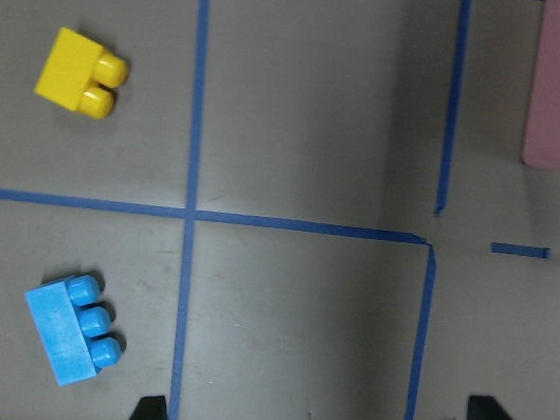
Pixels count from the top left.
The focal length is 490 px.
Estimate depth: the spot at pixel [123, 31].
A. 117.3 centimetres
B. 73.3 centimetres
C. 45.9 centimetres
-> C.
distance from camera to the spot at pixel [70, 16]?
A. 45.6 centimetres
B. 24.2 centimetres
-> A.
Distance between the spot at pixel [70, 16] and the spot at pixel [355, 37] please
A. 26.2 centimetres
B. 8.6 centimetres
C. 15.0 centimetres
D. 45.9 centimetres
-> A.
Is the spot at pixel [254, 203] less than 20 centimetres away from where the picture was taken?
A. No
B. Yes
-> A.
